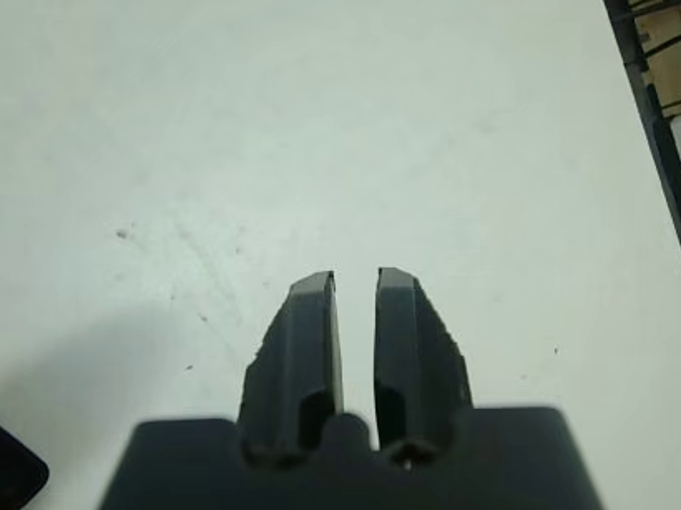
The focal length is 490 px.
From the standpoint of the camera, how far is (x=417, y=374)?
3.00 inches

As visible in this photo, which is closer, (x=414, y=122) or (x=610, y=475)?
(x=414, y=122)

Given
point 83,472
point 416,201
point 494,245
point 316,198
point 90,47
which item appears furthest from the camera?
point 494,245

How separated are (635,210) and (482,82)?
0.217 metres

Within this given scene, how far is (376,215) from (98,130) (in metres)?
0.118

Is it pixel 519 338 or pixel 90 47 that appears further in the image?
pixel 519 338

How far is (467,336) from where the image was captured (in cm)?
26.2

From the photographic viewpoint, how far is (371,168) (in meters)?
0.234

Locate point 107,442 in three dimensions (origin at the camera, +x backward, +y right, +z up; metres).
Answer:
(-0.150, -0.072, -0.058)

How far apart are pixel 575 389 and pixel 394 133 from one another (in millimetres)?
216

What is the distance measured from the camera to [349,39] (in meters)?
0.237

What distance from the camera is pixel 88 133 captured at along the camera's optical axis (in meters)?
0.161

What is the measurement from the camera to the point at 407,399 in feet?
0.238

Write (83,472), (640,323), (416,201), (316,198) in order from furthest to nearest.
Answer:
(640,323) → (416,201) → (316,198) → (83,472)

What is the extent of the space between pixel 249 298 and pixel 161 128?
66 mm

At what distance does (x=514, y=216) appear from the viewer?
304 mm

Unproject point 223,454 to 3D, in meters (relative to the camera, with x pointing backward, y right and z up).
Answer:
(-0.056, -0.014, -0.023)

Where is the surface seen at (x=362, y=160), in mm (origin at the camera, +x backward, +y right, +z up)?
(-231, 10, 43)

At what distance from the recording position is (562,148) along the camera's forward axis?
1.152ft

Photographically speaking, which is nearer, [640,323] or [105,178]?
[105,178]

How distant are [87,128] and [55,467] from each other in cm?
10.3

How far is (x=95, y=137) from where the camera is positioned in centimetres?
16.2

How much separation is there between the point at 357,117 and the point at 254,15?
5.9cm
